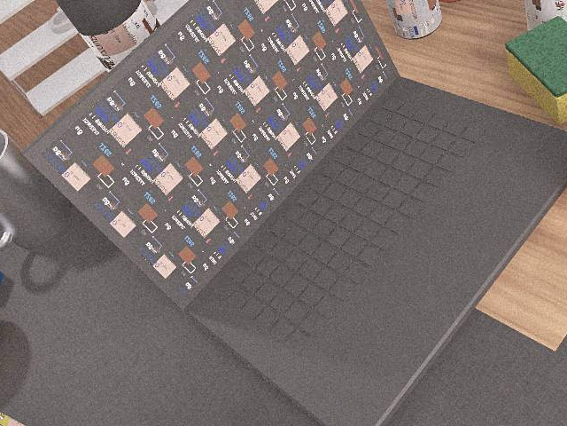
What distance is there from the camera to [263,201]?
2.048 ft

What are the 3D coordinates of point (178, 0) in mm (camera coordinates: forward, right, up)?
(2422, -380, 768)

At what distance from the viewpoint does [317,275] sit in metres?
0.570

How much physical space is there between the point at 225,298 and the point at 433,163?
0.222 m

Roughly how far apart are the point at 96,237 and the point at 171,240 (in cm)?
18.0

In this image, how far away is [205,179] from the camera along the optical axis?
58.4 centimetres

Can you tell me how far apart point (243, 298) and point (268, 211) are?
3.63 inches

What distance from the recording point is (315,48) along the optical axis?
61.7cm

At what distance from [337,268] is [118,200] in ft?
0.622

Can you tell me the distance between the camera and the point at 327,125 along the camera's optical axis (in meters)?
0.646

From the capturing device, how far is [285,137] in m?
0.621

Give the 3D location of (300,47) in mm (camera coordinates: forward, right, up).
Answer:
(607, 16, 151)

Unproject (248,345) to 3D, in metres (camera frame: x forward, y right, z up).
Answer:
(0.553, -0.029, -0.110)

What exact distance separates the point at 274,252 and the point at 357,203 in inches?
3.45

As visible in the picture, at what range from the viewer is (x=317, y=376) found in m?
0.512

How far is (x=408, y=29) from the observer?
71.4 centimetres

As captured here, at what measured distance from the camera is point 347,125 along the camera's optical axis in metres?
0.661
